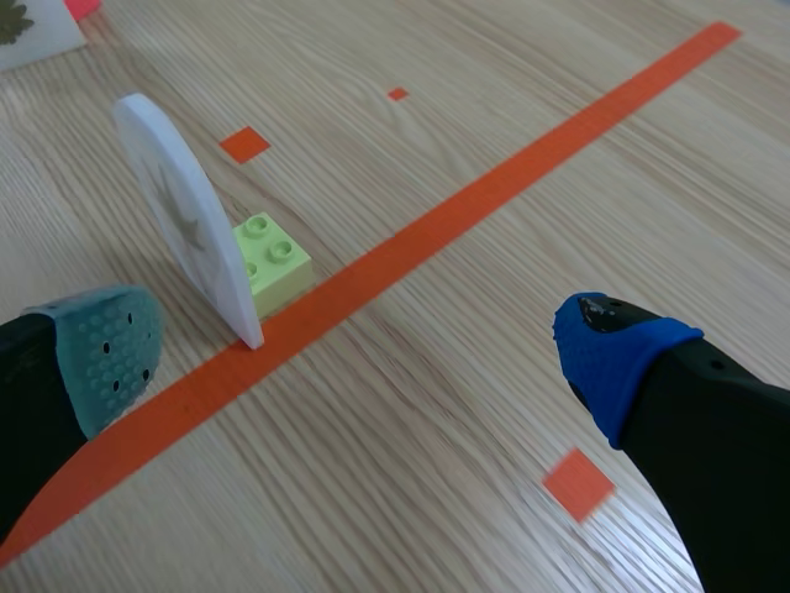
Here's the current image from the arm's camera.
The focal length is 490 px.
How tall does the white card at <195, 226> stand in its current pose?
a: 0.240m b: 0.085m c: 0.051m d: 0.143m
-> b
